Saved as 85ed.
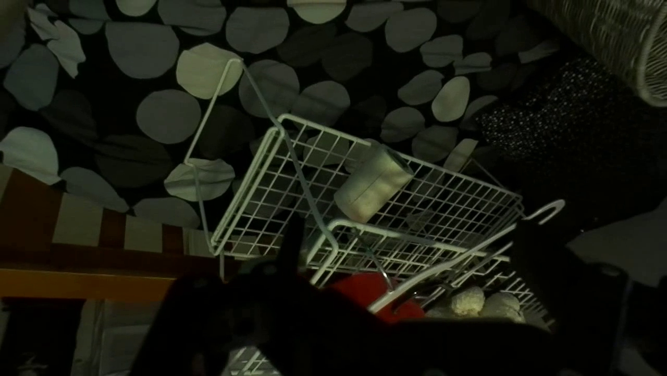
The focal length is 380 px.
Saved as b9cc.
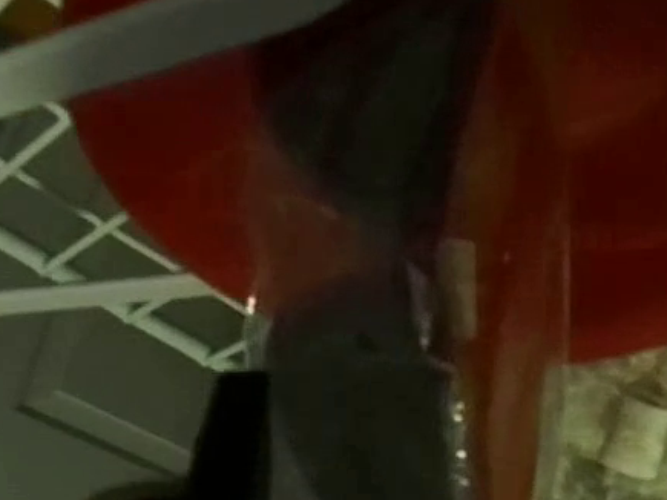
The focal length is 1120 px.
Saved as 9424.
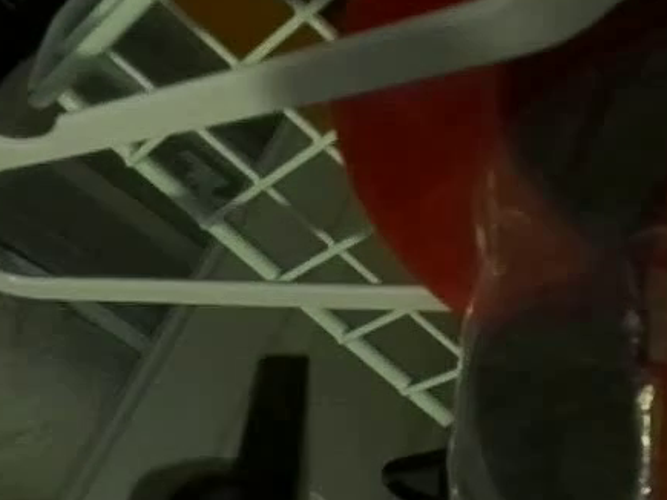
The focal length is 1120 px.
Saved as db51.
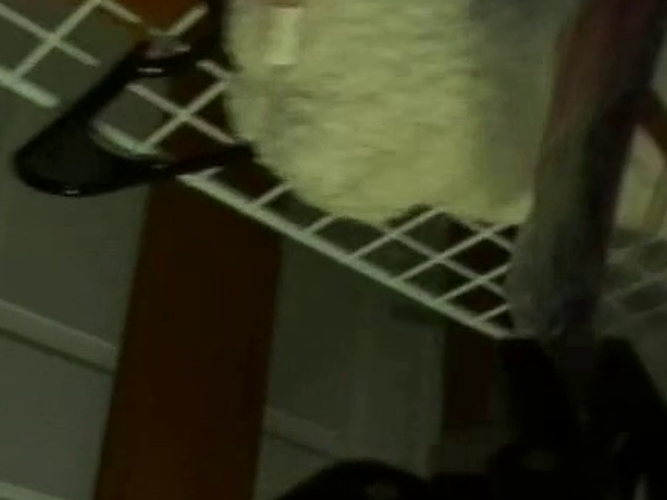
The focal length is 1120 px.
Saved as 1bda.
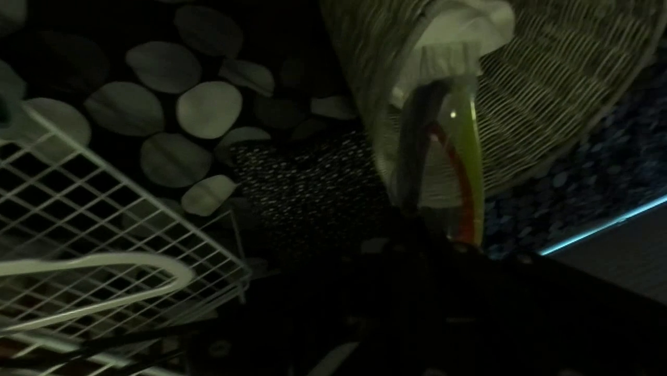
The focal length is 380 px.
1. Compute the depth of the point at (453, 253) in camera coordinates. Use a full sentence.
Looking through the camera, the point at (453, 253) is about 12.4 cm away.
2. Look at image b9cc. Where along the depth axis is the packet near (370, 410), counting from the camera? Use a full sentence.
The camera's distance to the packet near (370, 410) comes out to 16.5 cm.
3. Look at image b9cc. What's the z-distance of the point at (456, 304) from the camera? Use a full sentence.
As far as I can tell, the point at (456, 304) is 15.7 cm from the camera.
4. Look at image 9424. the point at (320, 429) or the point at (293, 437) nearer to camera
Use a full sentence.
Comparing the point at (320, 429) with the point at (293, 437), the nearer to the camera is the point at (293, 437).
